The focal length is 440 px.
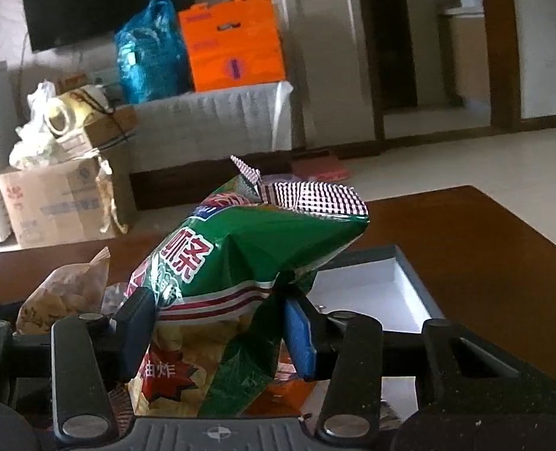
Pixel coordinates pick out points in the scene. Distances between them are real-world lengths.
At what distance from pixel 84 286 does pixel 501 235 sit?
1.571 ft

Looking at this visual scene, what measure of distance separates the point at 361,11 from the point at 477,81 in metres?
1.374

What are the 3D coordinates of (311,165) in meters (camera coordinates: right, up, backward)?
(0.168, 0.296, -2.183)

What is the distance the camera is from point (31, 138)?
162.7cm

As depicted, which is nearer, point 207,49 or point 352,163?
point 207,49

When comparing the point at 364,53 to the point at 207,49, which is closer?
the point at 207,49

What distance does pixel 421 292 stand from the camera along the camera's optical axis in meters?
0.357

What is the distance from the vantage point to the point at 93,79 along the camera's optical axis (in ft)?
7.163

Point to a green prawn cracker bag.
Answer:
(239, 258)

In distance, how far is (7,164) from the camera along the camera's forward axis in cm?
195.8

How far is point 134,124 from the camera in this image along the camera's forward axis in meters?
1.775

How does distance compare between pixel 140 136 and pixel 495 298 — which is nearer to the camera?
pixel 495 298

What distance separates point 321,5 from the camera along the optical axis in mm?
2134

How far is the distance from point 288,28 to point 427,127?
49.05 inches

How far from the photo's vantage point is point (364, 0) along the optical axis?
214.0 centimetres

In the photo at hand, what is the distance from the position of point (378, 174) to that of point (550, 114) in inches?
58.98

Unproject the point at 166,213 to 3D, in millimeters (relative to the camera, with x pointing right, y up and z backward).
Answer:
(-515, 53, -1999)

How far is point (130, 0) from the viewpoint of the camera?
6.491 feet
